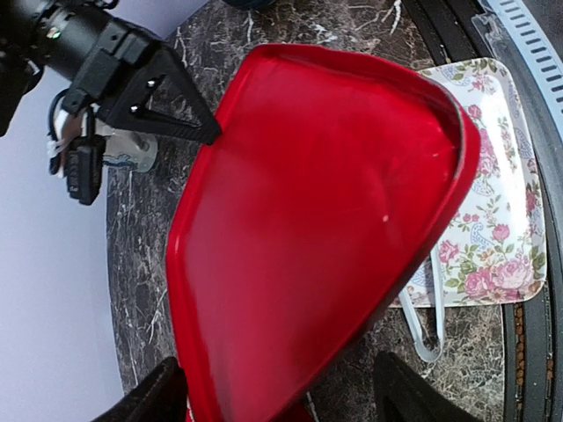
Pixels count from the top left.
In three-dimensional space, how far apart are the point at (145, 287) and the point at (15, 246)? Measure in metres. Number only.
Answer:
0.324
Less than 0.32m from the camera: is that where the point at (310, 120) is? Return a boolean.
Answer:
true
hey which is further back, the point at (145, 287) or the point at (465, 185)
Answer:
point at (145, 287)
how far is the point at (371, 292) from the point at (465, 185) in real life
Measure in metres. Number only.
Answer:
0.043
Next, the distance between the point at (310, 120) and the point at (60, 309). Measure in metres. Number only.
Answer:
0.672
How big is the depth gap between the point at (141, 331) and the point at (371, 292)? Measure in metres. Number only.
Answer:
0.418
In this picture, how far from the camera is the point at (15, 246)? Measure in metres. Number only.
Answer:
0.474
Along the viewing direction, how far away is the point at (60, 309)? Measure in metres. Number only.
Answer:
0.523
